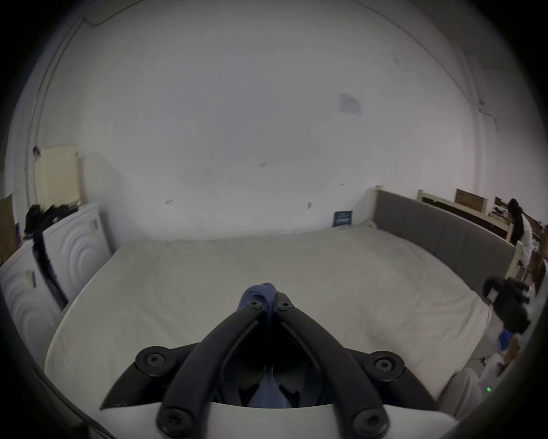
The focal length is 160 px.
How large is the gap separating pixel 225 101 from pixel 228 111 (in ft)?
0.252

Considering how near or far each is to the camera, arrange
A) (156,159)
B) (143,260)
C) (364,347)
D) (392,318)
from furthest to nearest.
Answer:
(156,159) > (143,260) > (392,318) > (364,347)

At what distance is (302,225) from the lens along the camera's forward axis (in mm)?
1213

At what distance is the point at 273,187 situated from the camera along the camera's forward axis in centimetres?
108.3

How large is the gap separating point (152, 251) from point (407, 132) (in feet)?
7.743

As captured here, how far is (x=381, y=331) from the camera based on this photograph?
0.377 metres

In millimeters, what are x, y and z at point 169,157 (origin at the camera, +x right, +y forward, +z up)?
(-677, 879, 400)

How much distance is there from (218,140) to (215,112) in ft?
0.629

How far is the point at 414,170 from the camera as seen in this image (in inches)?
50.90

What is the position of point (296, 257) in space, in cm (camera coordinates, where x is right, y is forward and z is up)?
(11.8, 83.1, -19.6)

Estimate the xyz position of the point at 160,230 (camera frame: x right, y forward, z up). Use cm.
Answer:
(-81.5, 100.5, -7.7)

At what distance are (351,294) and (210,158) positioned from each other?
104.8 centimetres

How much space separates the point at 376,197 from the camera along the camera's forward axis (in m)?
1.184

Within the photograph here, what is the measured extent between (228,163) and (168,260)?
674mm

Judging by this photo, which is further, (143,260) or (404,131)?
(404,131)

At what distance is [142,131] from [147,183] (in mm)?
367

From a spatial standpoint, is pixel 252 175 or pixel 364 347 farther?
pixel 252 175

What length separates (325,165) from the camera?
43.52 inches

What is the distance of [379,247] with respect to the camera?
86.7 cm

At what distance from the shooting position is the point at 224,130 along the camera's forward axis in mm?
903

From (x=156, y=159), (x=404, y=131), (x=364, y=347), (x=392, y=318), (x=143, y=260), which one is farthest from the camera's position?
(x=404, y=131)

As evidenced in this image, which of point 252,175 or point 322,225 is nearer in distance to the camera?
point 252,175

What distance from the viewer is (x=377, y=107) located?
1.016 metres
